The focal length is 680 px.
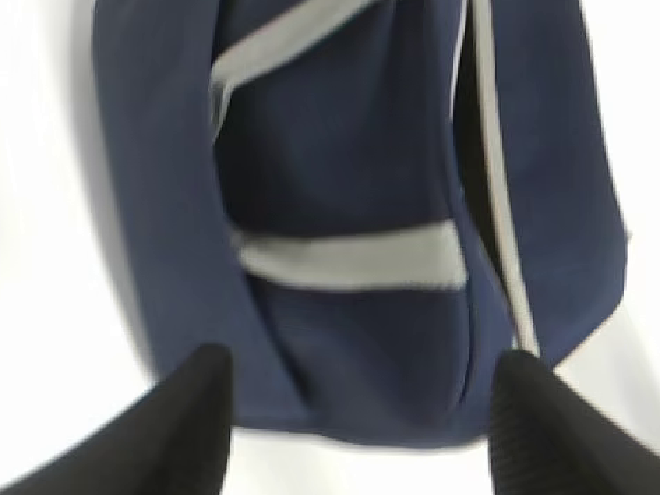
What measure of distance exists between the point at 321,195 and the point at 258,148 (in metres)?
0.040

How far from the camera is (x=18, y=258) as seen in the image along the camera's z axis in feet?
1.162

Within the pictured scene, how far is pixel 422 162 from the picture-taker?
22.2cm

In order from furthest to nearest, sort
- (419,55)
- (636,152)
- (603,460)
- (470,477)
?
(636,152) > (470,477) > (419,55) > (603,460)

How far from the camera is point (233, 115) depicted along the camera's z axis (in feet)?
0.938

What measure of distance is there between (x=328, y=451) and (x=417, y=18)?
0.951 ft

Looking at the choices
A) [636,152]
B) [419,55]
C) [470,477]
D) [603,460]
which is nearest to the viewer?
[603,460]

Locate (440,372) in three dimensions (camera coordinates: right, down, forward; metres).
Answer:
(0.036, 0.041, 0.226)

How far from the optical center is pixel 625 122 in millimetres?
651

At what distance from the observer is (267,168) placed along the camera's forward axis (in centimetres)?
27.7

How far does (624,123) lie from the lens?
64.9 centimetres

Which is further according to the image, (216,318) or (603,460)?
(216,318)

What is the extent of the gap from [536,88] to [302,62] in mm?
100

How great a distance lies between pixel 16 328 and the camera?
34.9 cm

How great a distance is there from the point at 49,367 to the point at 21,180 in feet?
0.317

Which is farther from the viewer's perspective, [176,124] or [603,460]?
[176,124]

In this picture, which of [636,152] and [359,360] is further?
[636,152]

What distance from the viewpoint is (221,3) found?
0.281m

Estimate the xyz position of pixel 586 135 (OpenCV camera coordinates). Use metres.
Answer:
(0.112, -0.049, 0.295)

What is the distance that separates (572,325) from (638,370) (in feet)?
1.170

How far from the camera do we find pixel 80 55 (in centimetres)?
38.8

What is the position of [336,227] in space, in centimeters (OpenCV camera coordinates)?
(0.3, -0.7, 25.3)

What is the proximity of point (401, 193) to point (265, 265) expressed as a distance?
7.6cm
